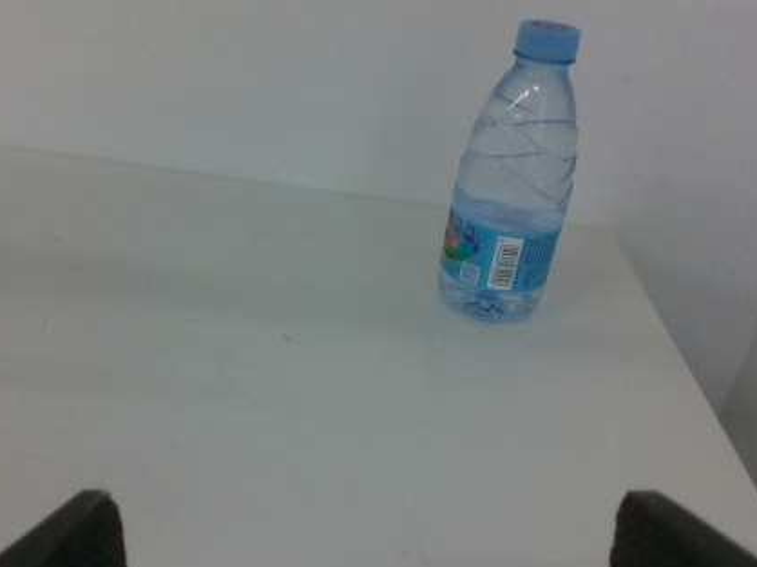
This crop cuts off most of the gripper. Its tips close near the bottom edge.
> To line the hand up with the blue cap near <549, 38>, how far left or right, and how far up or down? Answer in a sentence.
Aiming the tool tip at the blue cap near <549, 38> without moving forward requires 4.1 in right and 2.4 in up.
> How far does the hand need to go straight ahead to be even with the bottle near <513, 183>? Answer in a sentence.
Counting only the direction the gripper points, the bottle near <513, 183> is ahead of the jaw tips by 13.7 in.
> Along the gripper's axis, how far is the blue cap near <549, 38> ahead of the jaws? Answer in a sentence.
Measured along the approach axis, the fingertips are short of the blue cap near <549, 38> by 13.6 in.
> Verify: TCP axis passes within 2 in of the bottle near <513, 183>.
no
